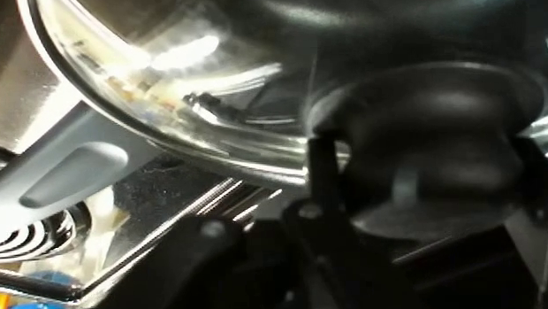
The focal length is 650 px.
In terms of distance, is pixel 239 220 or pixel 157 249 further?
pixel 239 220

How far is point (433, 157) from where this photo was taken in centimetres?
15.1

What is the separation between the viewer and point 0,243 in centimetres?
55.1

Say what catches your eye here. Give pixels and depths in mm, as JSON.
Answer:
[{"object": "black knob", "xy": [436, 139], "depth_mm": 154}]

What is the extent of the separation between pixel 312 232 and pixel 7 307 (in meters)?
0.726

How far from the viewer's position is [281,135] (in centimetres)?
19.8

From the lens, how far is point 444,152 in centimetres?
15.1

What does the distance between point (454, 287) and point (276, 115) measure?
135mm

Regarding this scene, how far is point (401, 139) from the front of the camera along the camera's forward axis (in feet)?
0.513

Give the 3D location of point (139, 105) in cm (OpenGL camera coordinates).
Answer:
(-3.8, 1.4, -18.6)

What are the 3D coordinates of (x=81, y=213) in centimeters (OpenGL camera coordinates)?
(-14.9, -4.6, -51.8)

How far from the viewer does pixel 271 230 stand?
130mm

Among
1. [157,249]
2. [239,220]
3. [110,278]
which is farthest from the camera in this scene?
[110,278]

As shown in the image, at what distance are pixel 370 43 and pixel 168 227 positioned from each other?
391mm

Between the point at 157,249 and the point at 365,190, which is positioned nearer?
the point at 157,249

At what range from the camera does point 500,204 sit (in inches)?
5.99

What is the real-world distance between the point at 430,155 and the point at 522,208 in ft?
0.083

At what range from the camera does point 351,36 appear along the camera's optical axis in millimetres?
167
